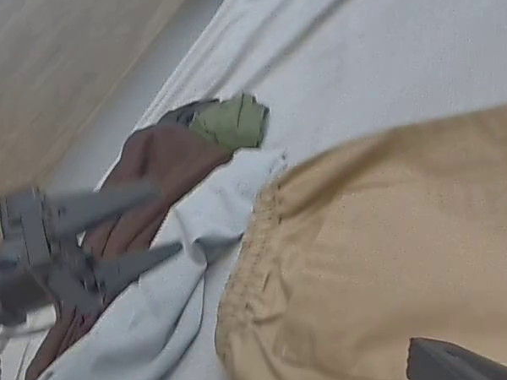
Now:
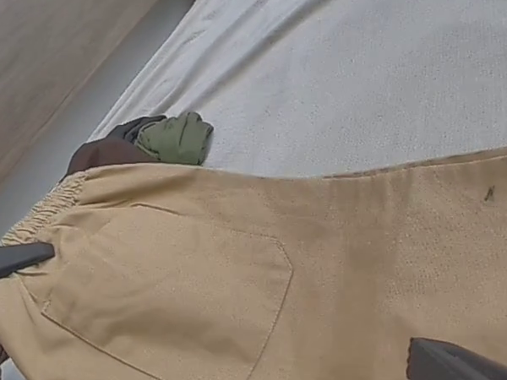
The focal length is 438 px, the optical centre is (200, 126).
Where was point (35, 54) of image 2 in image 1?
[77, 44]
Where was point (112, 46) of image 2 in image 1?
[153, 34]
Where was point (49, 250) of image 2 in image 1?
moved
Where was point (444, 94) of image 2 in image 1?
out of view
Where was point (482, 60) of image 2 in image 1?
out of view
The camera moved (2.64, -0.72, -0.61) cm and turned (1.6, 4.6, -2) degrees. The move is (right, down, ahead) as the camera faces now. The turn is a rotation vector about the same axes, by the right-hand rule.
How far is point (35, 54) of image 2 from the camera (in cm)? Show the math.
Same point in image 1: (77, 44)
Lens distortion: too large to triangulate
Estimated depth ≈ 101.8 cm
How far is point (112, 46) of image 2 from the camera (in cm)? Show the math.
Same point in image 1: (153, 34)
Lens distortion: small
Corrected for the turn = (153, 34) rotated by (-1.6, -4.6, 2) degrees = (120, 44)
Parallax in x = 120 - 112 = 8 px, too small to triangulate
Estimated depth ≈ 113.6 cm
